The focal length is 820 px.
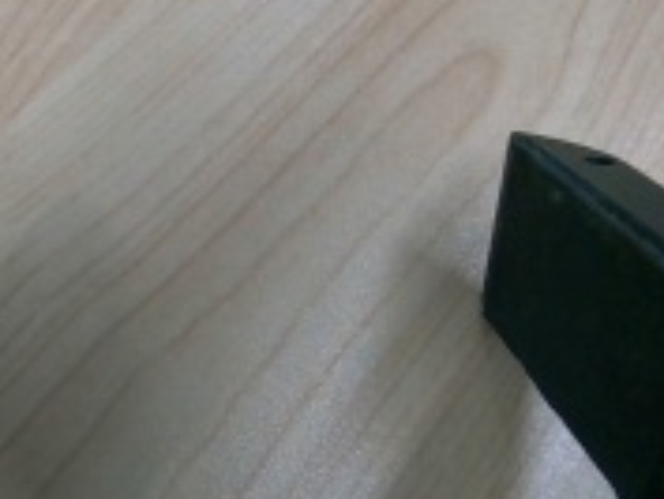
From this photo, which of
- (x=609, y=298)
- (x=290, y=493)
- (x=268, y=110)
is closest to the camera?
(x=609, y=298)

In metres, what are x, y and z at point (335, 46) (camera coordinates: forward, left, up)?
(0.124, 0.000, 0.031)

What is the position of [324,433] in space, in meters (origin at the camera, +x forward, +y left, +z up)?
(0.101, 0.001, -0.022)

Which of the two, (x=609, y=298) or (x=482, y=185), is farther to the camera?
(x=482, y=185)

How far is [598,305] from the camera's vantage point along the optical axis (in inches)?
3.06

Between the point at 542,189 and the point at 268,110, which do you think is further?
the point at 268,110

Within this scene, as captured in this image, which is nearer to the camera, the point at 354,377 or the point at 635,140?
the point at 354,377

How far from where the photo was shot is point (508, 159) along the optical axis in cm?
9.0

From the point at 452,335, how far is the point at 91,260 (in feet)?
0.16

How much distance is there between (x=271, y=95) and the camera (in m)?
0.12

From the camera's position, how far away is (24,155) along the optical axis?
0.354 feet

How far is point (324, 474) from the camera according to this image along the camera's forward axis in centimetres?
9.9

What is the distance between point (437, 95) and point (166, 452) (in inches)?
2.53

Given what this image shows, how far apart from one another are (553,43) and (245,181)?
0.176 ft

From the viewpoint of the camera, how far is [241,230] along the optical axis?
0.359ft

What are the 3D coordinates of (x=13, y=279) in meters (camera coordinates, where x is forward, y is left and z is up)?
(0.101, 0.041, -0.004)

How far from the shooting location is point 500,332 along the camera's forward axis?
10.8 centimetres

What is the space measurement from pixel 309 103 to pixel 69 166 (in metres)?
0.04

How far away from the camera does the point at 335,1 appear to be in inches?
5.02

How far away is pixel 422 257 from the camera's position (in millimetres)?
113

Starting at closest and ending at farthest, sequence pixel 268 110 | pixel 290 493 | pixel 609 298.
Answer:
pixel 609 298 < pixel 290 493 < pixel 268 110

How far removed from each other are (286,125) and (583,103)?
0.145ft

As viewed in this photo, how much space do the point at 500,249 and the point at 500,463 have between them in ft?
0.09
